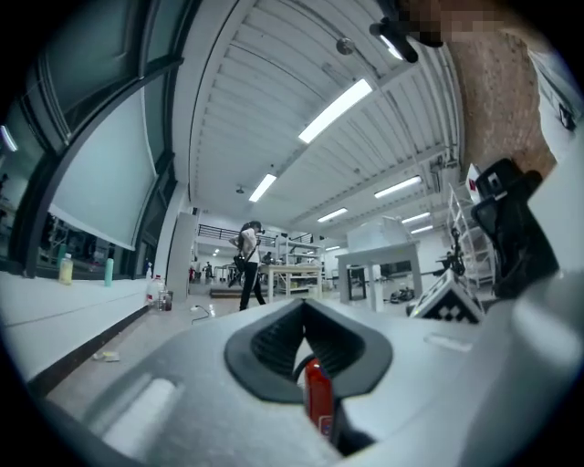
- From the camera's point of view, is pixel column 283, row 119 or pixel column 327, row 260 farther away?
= pixel column 327, row 260
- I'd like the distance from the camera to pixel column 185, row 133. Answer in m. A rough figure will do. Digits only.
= 1.5
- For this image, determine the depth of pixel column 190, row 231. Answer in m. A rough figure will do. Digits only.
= 2.4
